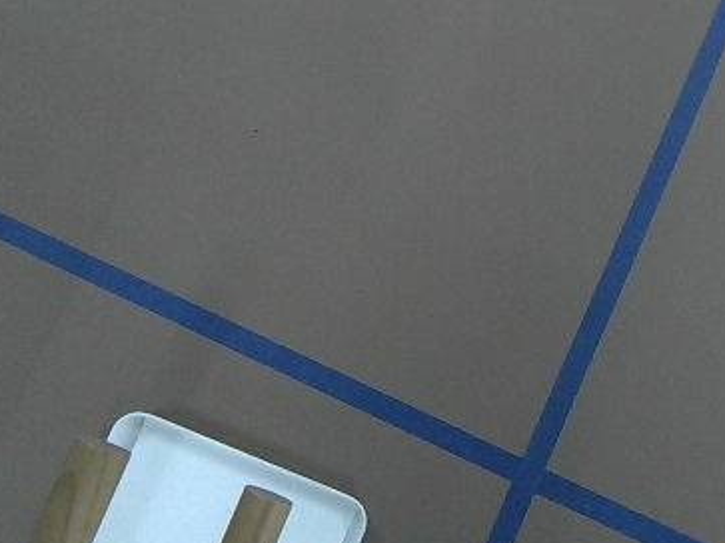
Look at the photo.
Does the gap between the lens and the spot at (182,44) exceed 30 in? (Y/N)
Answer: N
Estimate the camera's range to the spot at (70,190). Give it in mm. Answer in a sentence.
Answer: The spot at (70,190) is at a depth of 402 mm.
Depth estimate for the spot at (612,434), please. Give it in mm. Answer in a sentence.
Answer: The distance between the lens and the spot at (612,434) is 369 mm.
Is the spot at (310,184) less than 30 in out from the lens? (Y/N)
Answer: Y
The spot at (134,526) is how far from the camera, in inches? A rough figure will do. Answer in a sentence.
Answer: Looking through the camera, the spot at (134,526) is about 15 in away.
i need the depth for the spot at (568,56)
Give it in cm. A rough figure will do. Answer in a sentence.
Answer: The distance from the camera to the spot at (568,56) is 40 cm.
